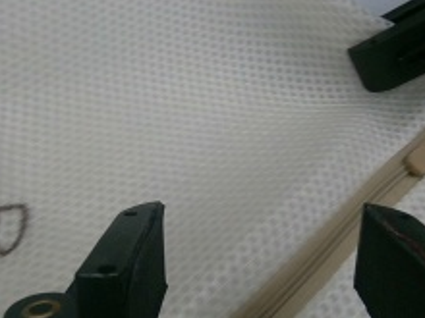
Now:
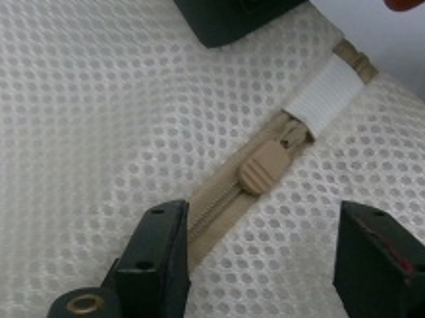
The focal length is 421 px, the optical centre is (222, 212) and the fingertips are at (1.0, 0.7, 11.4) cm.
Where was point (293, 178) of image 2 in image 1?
out of view
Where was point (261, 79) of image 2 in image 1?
[413, 107]
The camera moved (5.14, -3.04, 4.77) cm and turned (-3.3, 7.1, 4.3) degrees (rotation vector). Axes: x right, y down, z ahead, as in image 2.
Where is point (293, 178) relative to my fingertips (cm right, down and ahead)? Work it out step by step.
In image 1: out of view, so can't triangulate
Depth ≈ 14.3 cm
Right of the camera = (x − centre x) × depth / focal length = (293 − 222) × 14.3 / 421 = 2.4 cm
Down from the camera = (y − centre y) × depth / focal length = (178 − 212) × 14.3 / 421 = -1.2 cm
Offset = (right, down, depth) − fingertips = (2.4, -1.2, 14.3) − (1.0, 0.7, 11.4) = (1.4, -1.9, 2.9) cm
Between the fingers? no
